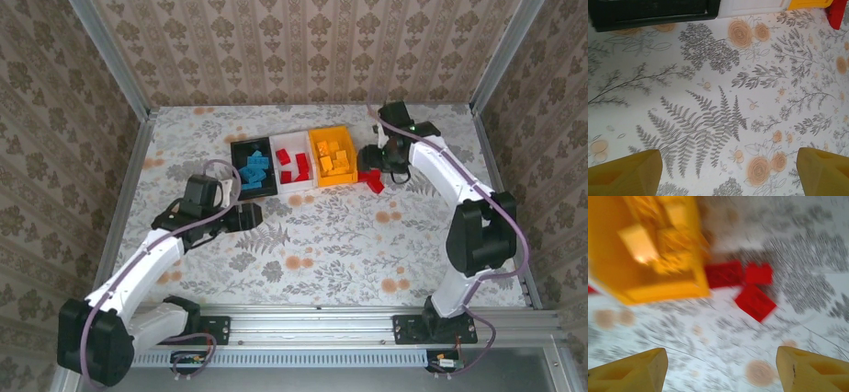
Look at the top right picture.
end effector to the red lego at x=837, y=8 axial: 317 mm.
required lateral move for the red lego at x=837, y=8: Right.
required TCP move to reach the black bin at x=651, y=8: 69 mm left; 69 mm up; 106 mm forward.
